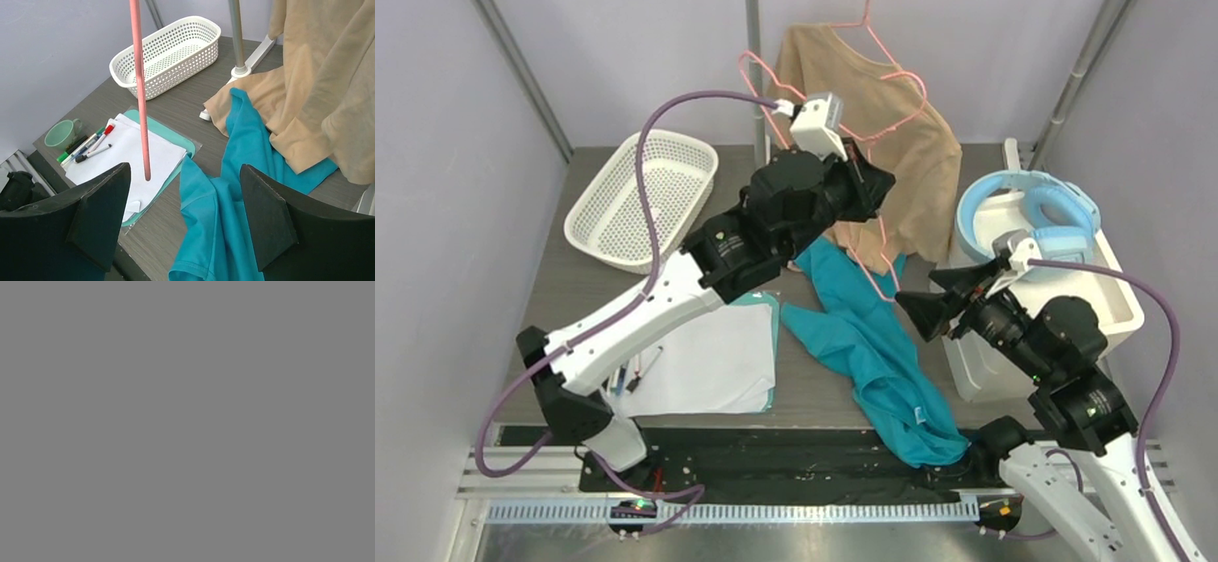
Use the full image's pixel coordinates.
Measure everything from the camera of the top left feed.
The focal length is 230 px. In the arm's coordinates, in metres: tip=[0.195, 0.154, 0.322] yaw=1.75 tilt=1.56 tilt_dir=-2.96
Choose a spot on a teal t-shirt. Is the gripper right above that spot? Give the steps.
Teal t-shirt: pixel (234, 176)
Where the gripper would land: (236, 256)
Offset right in the image ≈ 0.013 m
Offset up in the image ≈ 0.145 m
Image right, in the arm's axes = (cos(yaw), sin(yaw)) = (cos(1.75), sin(1.75)) = (-0.178, 0.984)
Image up, in the arm's axes = (-sin(yaw), cos(yaw)) = (-0.984, -0.178)
Move = offset right × image right + offset up × image up = 0.013 × (-0.178, 0.984) + 0.145 × (-0.984, -0.178) = (-0.145, -0.013) m
Target = tip + move = (0.195, 0.154) + (-0.145, -0.013) = (0.050, 0.141) m
Distance to move = √((-0.145)² + (-0.013)²) = 0.146 m
Lined up (within 0.02 m)? 0.146 ≥ 0.02, so no
